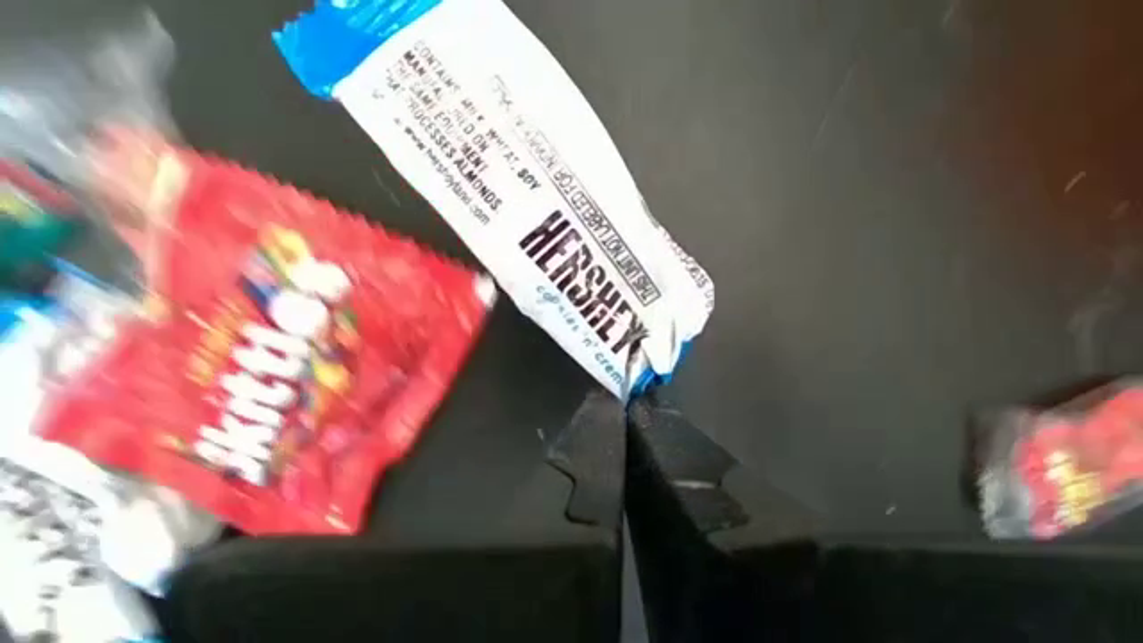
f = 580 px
**Question:** Am I right that the red crinkly packet seen at (259,395) is wider than 2 in? (Y/N)
**Answer:** Y.

